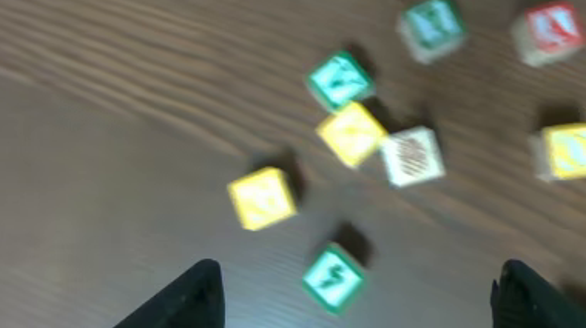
If the image were wrongly displayed as its mirror image, which way would one look from the red-edged cube at (548, 33) to find the yellow cube at (353, 133), right or left?

right

Nudge the red-edged cube at (548, 33) a little leftward in the picture: are the yellow cube at (353, 133) and the red-edged cube at (548, 33) then further apart or closer together?

closer together

